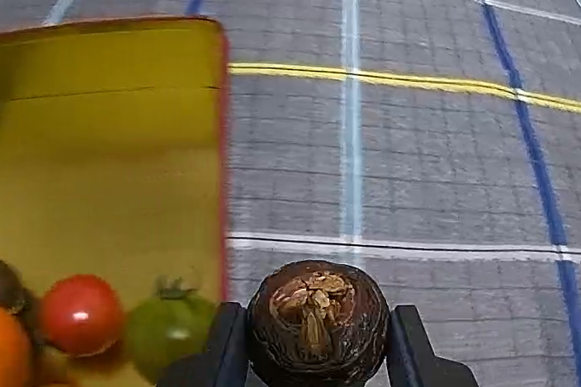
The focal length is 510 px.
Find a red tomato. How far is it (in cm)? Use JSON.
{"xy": [81, 318], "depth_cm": 16.5}
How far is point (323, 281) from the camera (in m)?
0.111
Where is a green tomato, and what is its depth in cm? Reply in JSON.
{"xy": [163, 328], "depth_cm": 15.9}
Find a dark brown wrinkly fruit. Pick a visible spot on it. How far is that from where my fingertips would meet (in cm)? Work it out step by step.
Where the fingertips would meet: at (312, 317), depth ≈ 13.1 cm
Dark brown wrinkly fruit: at (314, 313), depth ≈ 10.5 cm
Ahead = object depth − fingertip depth = 10.5 − 13.1 = -2.6 cm
Right of the fingertips ≈ 0.0 cm
Down from the fingertips ≈ -0.7 cm
Distance = √(ahead² + right² + down²) = √((-2.6)² + 0.0² + (-0.7)²) = 2.7 cm
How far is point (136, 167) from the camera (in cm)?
23.8
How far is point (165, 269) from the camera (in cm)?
20.8
